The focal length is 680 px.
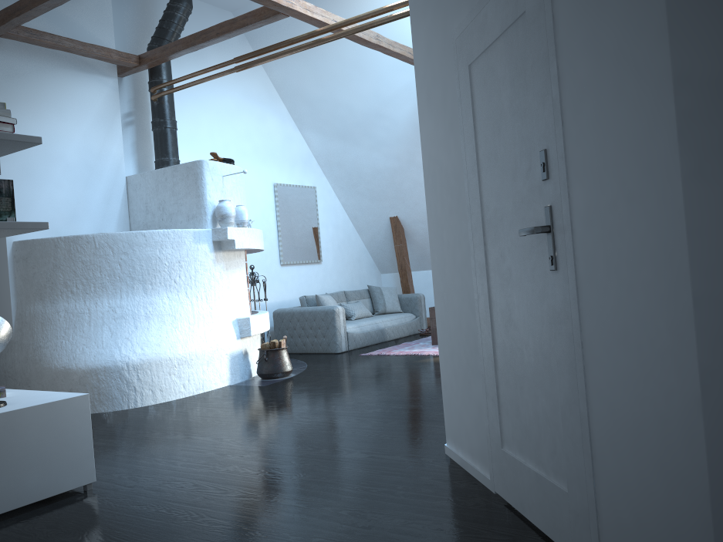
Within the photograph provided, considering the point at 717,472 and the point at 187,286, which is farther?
the point at 187,286

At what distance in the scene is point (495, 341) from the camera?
2.90 metres

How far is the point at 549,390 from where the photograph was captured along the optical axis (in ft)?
7.92

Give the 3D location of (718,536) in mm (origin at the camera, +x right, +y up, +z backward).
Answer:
(817, -609, -1584)

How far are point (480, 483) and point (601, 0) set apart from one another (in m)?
2.20

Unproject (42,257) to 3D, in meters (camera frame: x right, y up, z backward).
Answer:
(-2.99, 0.13, -6.35)

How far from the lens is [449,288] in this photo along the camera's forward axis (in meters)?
3.48

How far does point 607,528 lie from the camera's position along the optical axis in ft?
6.83

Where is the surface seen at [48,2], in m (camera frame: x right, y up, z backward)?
(-2.61, 2.25, -5.66)

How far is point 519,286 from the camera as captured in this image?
8.50 ft

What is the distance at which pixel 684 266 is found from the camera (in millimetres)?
1608

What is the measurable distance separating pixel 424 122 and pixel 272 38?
6.50 meters

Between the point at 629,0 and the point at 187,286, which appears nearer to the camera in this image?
the point at 629,0

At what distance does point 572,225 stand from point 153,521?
2.22 metres

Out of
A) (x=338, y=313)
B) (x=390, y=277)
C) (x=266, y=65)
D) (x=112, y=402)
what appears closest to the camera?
(x=112, y=402)

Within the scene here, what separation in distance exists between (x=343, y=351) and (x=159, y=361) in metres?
3.14

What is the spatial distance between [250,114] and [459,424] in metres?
7.10

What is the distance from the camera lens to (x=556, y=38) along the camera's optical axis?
6.98 feet

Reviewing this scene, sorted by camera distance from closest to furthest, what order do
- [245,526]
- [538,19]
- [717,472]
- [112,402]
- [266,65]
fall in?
[717,472] < [538,19] < [245,526] < [112,402] < [266,65]

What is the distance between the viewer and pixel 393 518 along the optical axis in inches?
112

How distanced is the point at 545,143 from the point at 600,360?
2.38 feet

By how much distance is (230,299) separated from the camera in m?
7.10
